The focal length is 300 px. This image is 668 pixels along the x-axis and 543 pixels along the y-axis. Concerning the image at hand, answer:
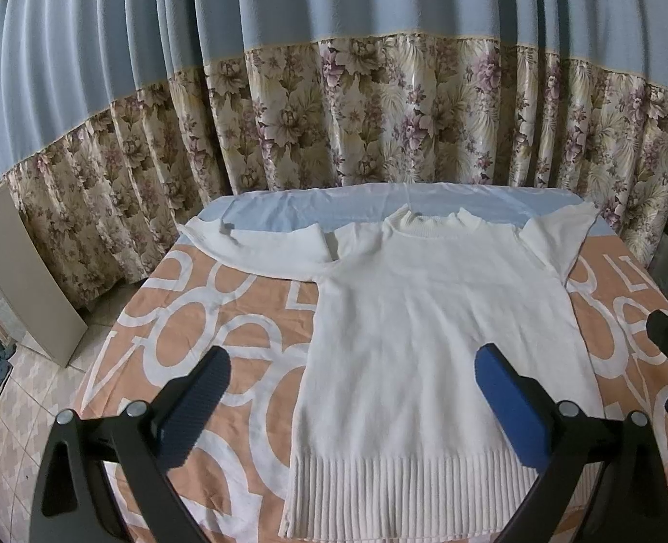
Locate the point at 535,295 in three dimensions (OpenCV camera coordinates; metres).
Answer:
(0.299, 0.040, 0.370)

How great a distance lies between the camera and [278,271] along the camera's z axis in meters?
0.50

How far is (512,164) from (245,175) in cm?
88.2

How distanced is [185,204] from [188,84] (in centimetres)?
46.3

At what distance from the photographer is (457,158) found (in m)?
0.86

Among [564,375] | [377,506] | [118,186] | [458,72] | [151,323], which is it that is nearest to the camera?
[377,506]

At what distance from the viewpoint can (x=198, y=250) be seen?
0.59 metres

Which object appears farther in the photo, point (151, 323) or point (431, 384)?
point (151, 323)

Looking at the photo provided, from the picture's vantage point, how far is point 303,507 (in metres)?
0.21

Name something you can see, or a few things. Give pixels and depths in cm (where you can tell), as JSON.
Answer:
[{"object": "pale blue sheet", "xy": [273, 213], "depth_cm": 66.3}, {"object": "white knit sweater", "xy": [428, 328], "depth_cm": 36.5}, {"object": "leaning board", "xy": [21, 280]}]

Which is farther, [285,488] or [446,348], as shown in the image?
[446,348]

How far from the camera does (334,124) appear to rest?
80.7cm

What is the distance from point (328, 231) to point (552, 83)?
2.569 feet

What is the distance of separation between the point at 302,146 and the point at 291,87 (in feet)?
0.66

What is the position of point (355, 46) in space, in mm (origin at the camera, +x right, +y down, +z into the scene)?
(53, -637, 668)

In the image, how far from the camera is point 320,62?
72.5cm

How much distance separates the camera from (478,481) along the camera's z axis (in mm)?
205

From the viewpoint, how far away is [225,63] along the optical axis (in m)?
0.70
